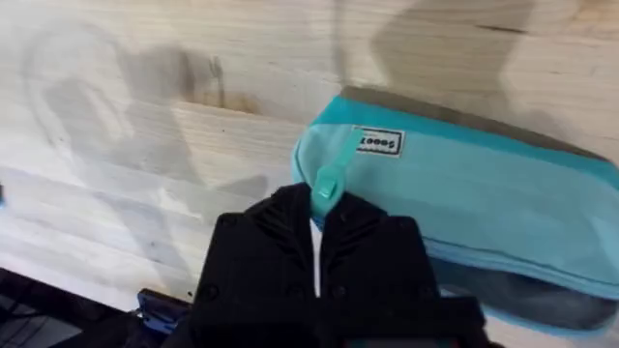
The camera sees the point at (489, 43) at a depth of 234 mm.
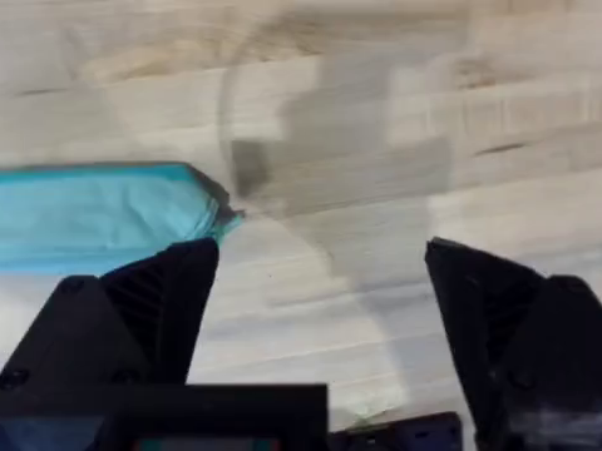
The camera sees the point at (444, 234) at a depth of 437 mm.
